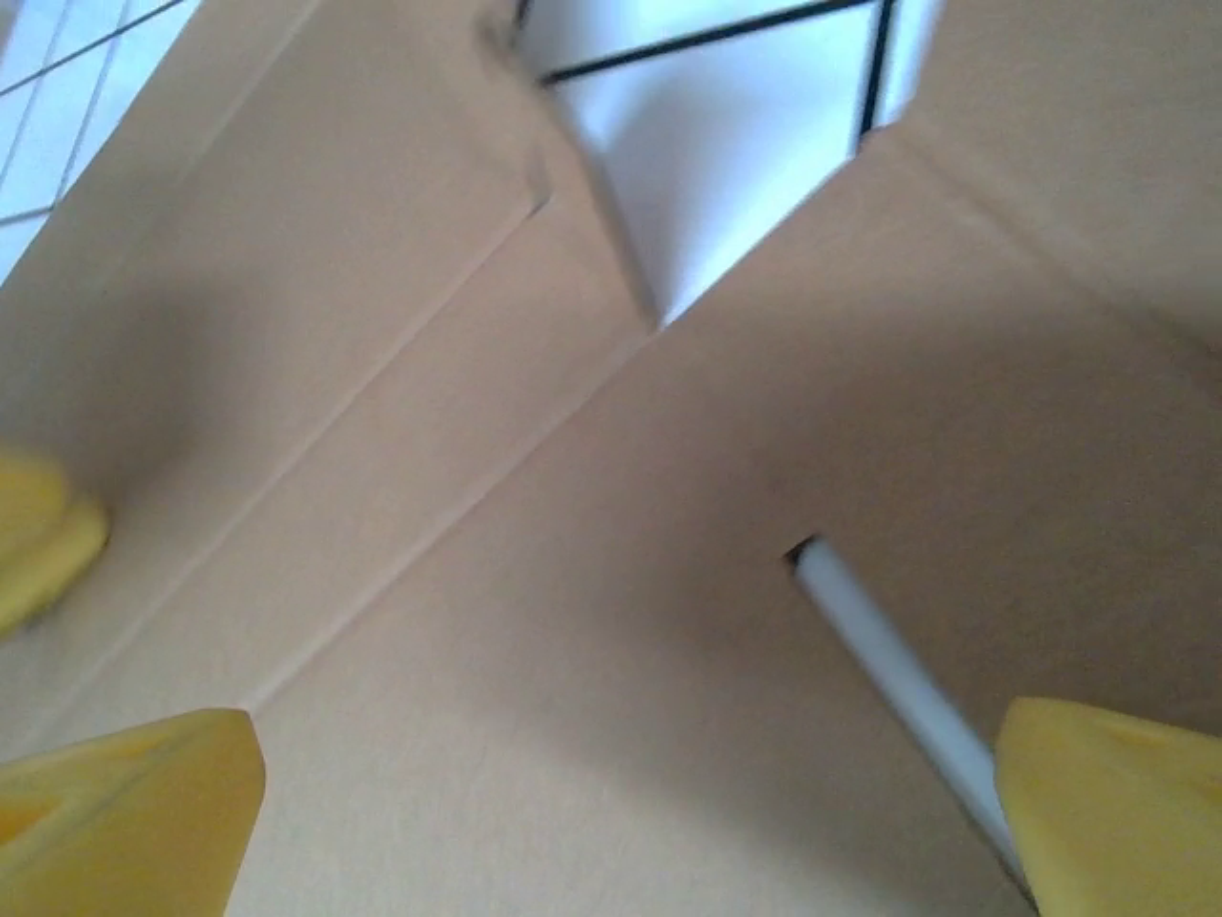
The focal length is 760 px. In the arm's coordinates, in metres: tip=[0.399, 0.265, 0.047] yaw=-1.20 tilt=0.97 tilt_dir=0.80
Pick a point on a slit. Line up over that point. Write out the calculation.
Slit: at (898, 688)
Going straight down, the gripper lands at: (740, 748)
Gap right in the picture ≈ 0.026 m
Gap up in the picture ≈ 0.007 m
Picture right, in the arm's axes = (cos(yaw), sin(yaw)) = (cos(-1.20), sin(-1.20)) = (0.362, -0.932)
Picture up, in the arm's axes = (-sin(yaw), cos(yaw)) = (0.932, 0.362)
Move = gap right × picture right + gap up × picture up = 0.026 × (0.362, -0.932) + 0.007 × (0.932, 0.362) = (0.016, -0.022) m
Goal = tip + move = (0.399, 0.265) + (0.016, -0.022) = (0.415, 0.243) m
Length of the move = √(0.016² + (-0.022)²) = 0.027 m
Lined up to begin with (within 0.02 m)? 0.027 ≥ 0.02, so no
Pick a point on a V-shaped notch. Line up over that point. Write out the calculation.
V-shaped notch: at (726, 172)
Going straight down, the gripper lands at: (740, 748)
Gap right in the picture ≈ 0.010 m
Gap up in the picture ≈ 0.108 m
Picture right, in the arm's axes = (cos(yaw), sin(yaw)) = (cos(-1.20), sin(-1.20)) = (0.362, -0.932)
Picture up, in the arm's axes = (-sin(yaw), cos(yaw)) = (0.932, 0.362)
Move = gap right × picture right + gap up × picture up = 0.010 × (0.362, -0.932) + 0.108 × (0.932, 0.362) = (0.104, 0.030) m
Goal = tip + move = (0.399, 0.265) + (0.104, 0.030) = (0.503, 0.295) m
Length of the move = √(0.104² + 0.030²) = 0.108 m
Lined up to begin with (within 0.02 m)? 0.108 ≥ 0.02, so no
